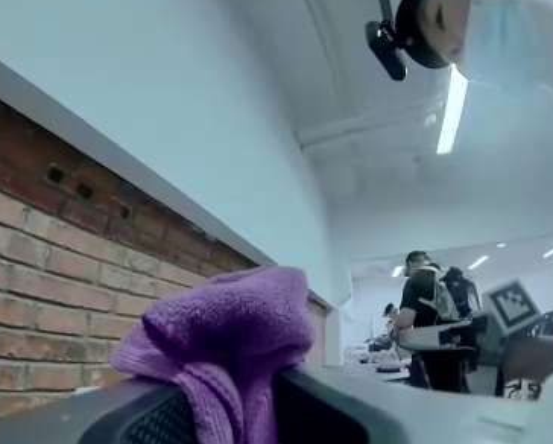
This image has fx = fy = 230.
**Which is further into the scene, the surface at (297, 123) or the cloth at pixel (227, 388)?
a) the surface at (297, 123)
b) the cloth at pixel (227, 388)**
a

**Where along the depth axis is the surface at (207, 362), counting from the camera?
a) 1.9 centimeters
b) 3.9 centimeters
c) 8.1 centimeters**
c

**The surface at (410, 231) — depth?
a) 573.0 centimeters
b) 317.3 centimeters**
b

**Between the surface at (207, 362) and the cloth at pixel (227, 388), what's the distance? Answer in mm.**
14 millimeters

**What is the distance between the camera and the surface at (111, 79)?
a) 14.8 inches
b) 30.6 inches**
a

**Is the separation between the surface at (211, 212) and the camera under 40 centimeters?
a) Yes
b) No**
b

